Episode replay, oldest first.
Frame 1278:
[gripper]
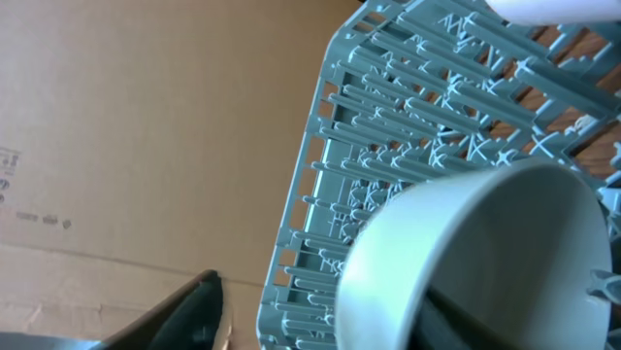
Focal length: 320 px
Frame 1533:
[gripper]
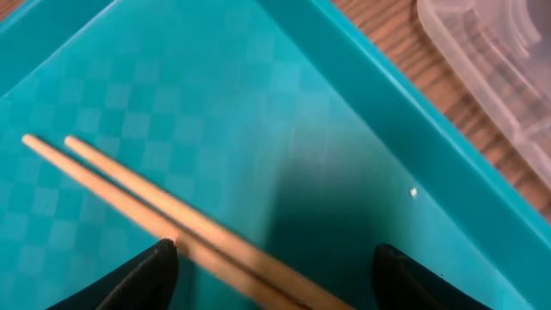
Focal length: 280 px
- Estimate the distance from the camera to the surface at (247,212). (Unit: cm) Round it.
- Approx. 11 cm
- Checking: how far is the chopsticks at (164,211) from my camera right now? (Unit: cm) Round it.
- Approx. 11 cm
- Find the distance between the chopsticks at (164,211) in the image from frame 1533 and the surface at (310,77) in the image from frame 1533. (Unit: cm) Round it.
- Approx. 8 cm
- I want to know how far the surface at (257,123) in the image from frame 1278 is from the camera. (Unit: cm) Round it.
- Approx. 64 cm
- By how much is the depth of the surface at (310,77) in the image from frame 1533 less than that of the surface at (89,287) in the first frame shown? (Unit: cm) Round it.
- 43 cm
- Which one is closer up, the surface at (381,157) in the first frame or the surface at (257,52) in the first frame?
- The surface at (381,157) in the first frame
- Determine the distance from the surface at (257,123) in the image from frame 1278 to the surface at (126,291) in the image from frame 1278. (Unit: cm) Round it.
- Approx. 39 cm
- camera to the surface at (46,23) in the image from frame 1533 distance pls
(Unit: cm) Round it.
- Approx. 13 cm
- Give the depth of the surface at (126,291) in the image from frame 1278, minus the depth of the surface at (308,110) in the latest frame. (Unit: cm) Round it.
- 45 cm
